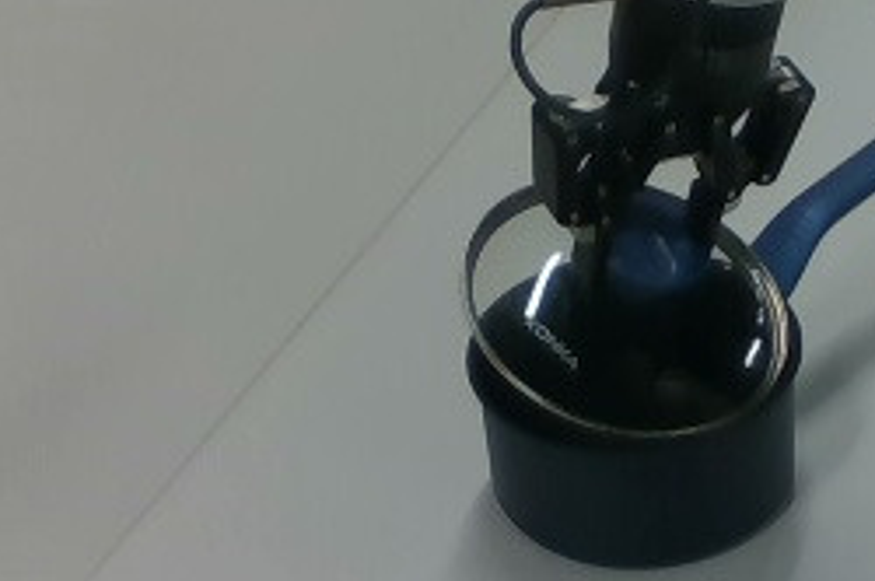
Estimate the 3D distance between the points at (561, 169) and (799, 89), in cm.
12.3
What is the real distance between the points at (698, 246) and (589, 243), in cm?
6.7
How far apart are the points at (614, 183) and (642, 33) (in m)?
0.086
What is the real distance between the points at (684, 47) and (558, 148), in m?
0.075
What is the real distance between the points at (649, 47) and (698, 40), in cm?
2.4
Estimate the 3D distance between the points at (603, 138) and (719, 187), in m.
0.064
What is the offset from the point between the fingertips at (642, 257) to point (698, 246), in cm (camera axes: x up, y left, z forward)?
0.5, -2.8, 0.6
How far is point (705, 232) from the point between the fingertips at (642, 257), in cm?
3.3
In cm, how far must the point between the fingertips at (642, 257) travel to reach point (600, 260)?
3.6
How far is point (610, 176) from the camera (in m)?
0.982
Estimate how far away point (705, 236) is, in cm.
104.2
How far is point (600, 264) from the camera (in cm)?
101.6
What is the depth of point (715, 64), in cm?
92.2
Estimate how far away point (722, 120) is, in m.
0.974
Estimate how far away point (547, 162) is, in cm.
96.6
